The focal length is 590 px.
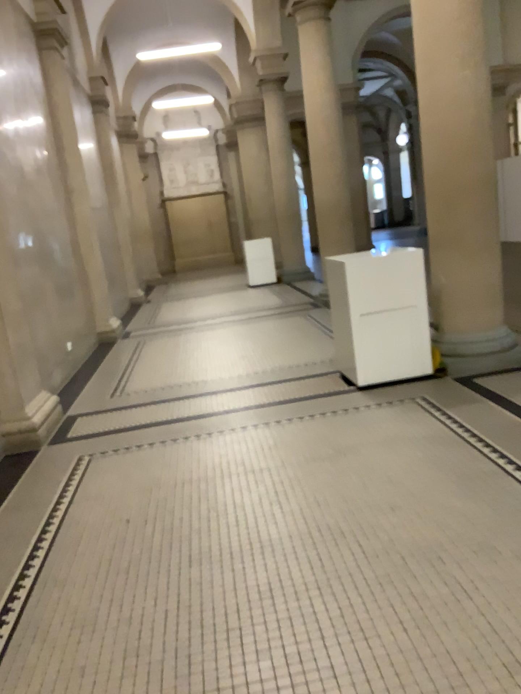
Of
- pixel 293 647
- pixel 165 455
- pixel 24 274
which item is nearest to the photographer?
pixel 293 647

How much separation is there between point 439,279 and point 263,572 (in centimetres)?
300

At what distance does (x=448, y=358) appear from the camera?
4668 mm

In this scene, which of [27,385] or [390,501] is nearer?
[390,501]

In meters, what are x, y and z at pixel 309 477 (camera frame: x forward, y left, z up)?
(3.11, -0.25, -0.70)

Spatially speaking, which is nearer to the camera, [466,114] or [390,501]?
[390,501]

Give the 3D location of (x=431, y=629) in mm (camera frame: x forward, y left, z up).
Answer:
(1901, -551, -922)

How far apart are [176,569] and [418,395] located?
7.67ft

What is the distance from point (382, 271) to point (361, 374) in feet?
2.60

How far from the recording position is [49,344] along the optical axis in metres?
4.98

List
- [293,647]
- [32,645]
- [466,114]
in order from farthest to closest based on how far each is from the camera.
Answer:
[466,114] > [32,645] > [293,647]

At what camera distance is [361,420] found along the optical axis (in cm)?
386

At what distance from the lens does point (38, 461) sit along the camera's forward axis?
394 cm

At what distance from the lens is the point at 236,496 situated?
301 cm

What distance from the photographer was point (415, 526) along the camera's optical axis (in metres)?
2.50

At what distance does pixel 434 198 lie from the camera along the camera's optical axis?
441 cm

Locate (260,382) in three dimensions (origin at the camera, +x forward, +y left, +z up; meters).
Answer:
(4.93, 0.01, -0.31)

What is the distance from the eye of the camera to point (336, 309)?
456 cm

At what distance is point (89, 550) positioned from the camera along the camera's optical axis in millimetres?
2707

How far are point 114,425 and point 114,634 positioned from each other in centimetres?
243

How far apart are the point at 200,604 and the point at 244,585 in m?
0.18

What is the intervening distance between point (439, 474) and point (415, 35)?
3.22m

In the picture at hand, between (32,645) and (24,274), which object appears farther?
(24,274)
